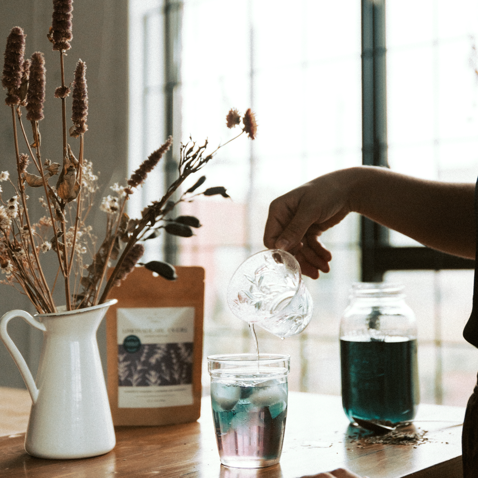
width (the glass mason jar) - 9.4 cm
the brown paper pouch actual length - 19.0 cm
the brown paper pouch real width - 12.1 cm
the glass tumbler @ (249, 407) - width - 7.9 cm
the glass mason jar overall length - 16.8 cm
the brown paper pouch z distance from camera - 119.6 cm
